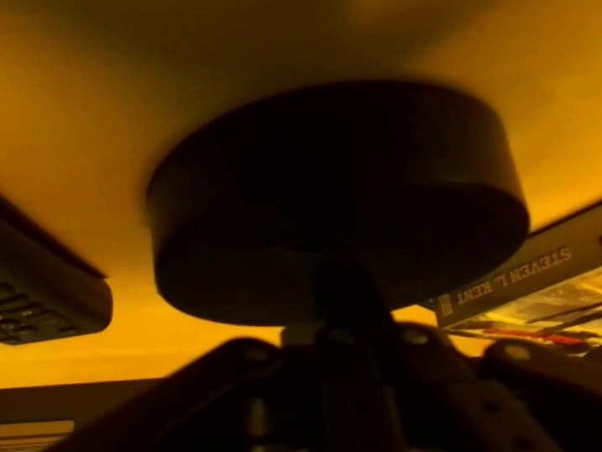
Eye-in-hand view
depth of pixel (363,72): 16 cm.
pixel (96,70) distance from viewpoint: 14 cm.
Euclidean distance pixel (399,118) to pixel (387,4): 3 cm.
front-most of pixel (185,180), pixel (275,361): Pixel (275,361).
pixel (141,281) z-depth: 26 cm.
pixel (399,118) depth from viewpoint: 16 cm.
